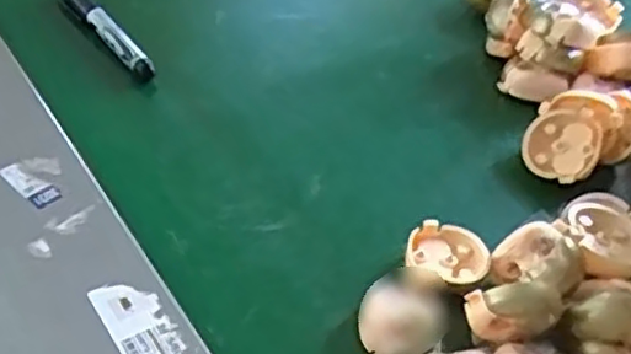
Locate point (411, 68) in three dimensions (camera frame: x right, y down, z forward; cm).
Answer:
(7.1, -8.2, 63.6)

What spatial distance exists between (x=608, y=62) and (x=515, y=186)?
126 mm

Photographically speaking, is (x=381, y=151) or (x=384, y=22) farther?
(x=384, y=22)

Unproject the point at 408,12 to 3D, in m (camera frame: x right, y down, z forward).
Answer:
(0.074, -0.134, 0.688)

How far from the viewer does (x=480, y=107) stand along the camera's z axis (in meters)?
0.61

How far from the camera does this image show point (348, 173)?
1.804 feet

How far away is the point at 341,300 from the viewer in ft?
1.57

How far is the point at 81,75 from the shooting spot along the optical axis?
60.3 centimetres

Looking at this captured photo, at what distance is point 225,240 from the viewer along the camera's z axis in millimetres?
502

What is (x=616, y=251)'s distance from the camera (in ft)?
1.62

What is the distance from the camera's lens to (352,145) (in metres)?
0.57

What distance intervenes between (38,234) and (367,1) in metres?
0.37

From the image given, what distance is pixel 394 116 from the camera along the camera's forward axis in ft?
1.96

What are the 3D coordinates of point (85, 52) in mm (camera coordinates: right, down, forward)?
(-183, -100, 622)

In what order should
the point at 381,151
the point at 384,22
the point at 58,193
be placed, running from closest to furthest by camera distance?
the point at 58,193
the point at 381,151
the point at 384,22

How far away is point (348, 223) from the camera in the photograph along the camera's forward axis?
521 mm

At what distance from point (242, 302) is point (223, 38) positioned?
0.24m

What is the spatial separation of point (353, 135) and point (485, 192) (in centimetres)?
9.7

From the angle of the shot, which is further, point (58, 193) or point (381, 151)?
point (381, 151)

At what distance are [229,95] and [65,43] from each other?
0.502 feet

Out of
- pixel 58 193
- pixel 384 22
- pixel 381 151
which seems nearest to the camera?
pixel 58 193

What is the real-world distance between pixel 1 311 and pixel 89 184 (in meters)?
0.10
